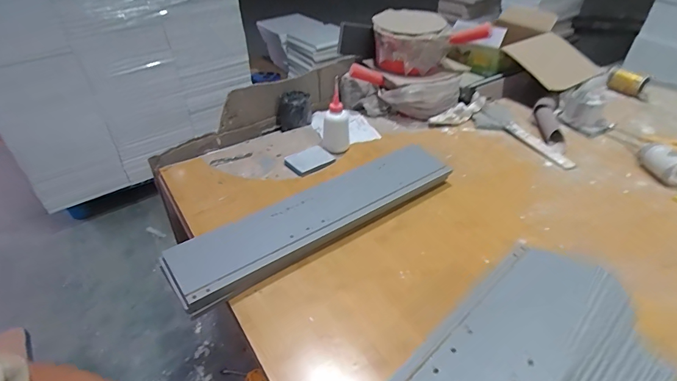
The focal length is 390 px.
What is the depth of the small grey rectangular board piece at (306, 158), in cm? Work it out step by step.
Opposite edges: (288, 168), (330, 153)
True span: about 9.9 cm
Span in pixels = sqrt((330 - 288)^2 + (168 - 153)^2) = 45 px
Distance = focal length * true span / span in pixels = 390 * 9.9 / 45 = 85.8 cm
